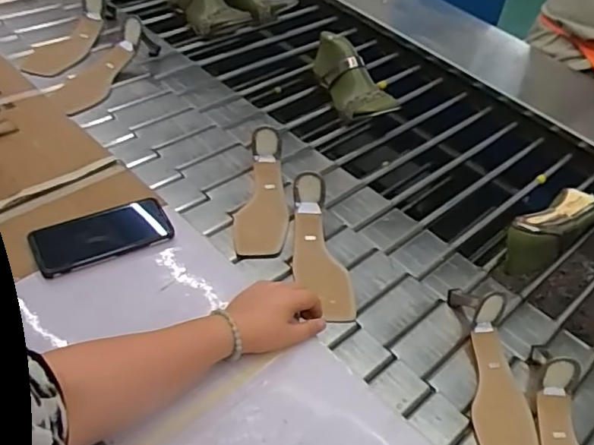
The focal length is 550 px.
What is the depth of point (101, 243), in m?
0.707
